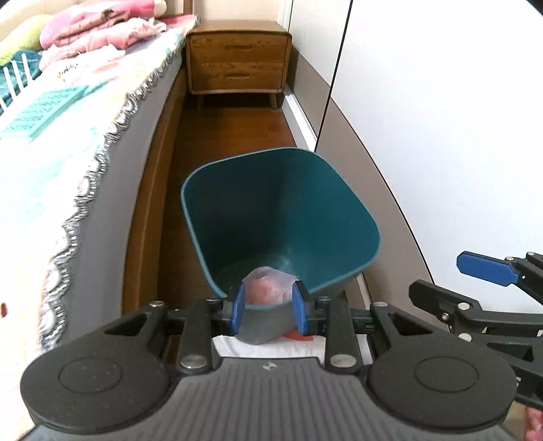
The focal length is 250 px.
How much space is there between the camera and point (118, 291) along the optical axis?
36.7cm

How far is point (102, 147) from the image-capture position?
13.12 inches

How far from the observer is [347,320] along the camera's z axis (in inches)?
3.20

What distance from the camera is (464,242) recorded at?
0.308m

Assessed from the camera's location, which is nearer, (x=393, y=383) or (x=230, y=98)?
(x=393, y=383)

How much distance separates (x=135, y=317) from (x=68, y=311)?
0.231 meters

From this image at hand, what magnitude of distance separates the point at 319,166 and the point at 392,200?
8.77 inches

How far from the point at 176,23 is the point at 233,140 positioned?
71.8 centimetres

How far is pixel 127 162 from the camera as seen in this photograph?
0.435 metres

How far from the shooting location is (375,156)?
54.7 cm

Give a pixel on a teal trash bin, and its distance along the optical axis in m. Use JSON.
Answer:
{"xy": [282, 217], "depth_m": 0.492}

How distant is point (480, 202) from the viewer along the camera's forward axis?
27.1 centimetres

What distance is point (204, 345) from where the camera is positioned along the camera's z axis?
2.57 inches

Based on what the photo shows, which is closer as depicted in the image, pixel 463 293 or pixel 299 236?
pixel 463 293

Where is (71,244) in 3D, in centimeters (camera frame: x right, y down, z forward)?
(-24.0, 2.3, 23.8)

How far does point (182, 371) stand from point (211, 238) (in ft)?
1.309

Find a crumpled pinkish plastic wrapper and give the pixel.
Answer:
(268, 285)

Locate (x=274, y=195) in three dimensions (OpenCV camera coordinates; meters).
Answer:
(0.008, -0.054, 0.452)
